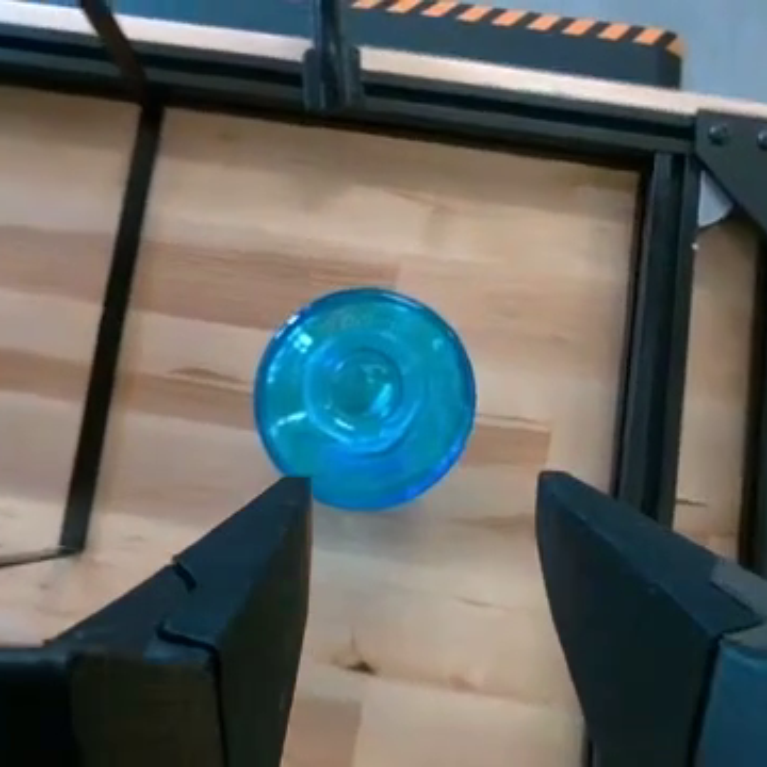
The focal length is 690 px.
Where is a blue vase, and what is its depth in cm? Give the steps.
Location: (363, 390)
Edge pixels: (287, 321), (442, 476)
Apparent size = sqrt((442 - 287)^2 + (476 - 321)^2) = 219 px
Physical size: about 6.9 cm
Distance = focal length * physical size / apparent size = 690 * 6.9 / 219 = 21.7 cm
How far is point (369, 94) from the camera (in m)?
0.300
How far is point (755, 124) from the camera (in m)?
0.287
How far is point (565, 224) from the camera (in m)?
0.307
